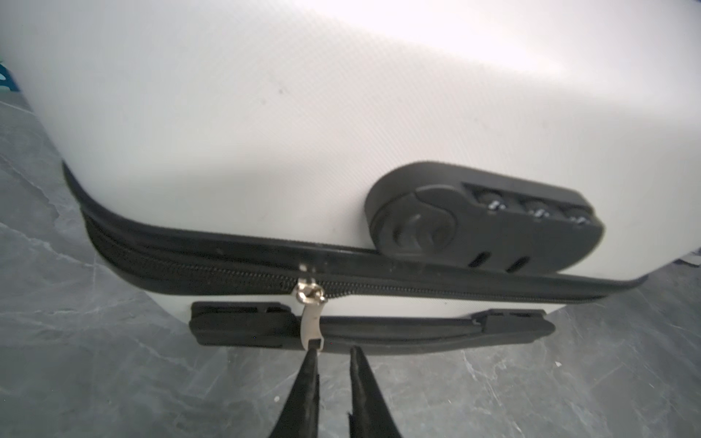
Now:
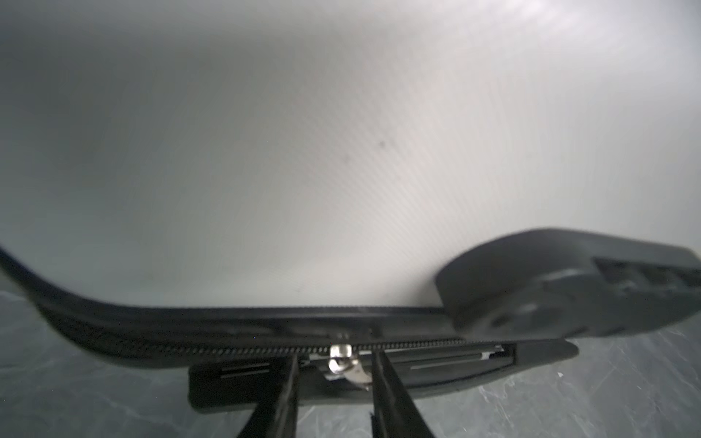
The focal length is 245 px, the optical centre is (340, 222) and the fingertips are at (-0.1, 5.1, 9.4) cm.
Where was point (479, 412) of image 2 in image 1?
[466, 388]
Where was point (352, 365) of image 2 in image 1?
[315, 296]
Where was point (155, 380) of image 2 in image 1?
[173, 330]
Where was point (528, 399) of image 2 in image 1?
[520, 382]
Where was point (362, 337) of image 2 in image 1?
[322, 271]
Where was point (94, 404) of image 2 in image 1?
[126, 343]
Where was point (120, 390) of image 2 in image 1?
[147, 335]
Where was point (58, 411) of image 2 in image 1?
[100, 345]
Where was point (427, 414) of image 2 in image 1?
[412, 384]
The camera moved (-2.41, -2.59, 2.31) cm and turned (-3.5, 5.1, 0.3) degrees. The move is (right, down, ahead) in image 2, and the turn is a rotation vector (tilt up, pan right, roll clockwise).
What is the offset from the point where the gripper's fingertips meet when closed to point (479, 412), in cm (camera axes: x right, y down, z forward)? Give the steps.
In image 1: (466, 388)
Lens distortion: small
Corrected for the turn = (466, 388) rotated by (3.5, -5.1, -0.3) degrees = (436, 361)
Shift in y = 361 − 412 = -51 px
Pixels from centre = 361 − 222 = 139 px
Depth = (focal length × move down − pixels from centre × move ahead) ÷ shift = (245 × (-2.59) − 139 × 2.31) ÷ (-51) = (-634.55 − 321.09) ÷ (-51) = -955.64 ÷ (-51) = 18.7 cm
Right of the camera ≈ 10.7 cm
Down from the camera ≈ 13.6 cm
Offset = (right, down, depth) − fingertips = (10.7, 13.6, 18.7) − (-0.1, 5.1, 9.4) = (10.8, 8.5, 9.3) cm
Would closing now pinch that exact spot? no
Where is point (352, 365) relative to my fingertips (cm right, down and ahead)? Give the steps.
In image 1: (315, 296)
Lens distortion: small
Corrected for the turn = (315, 296) rotated by (3.5, -5.1, -0.3) degrees = (294, 281)
Shift in y = 281 − 365 = -84 px
Pixels from centre = 281 − 222 = 59 px
Depth = (focal length × move down − pixels from centre × move ahead) ÷ shift = (245 × (-2.59) − 59 × 2.31) ÷ (-84) = (-634.55 − 136.29) ÷ (-84) = -770.84 ÷ (-84) = 9.2 cm
Right of the camera ≈ 0.5 cm
Down from the camera ≈ 5.0 cm
Offset = (right, down, depth) − fingertips = (0.5, 5.0, 9.2) − (-0.1, 5.1, 9.4) = (0.6, -0.1, -0.2) cm
Would closing now pinch that exact spot? yes
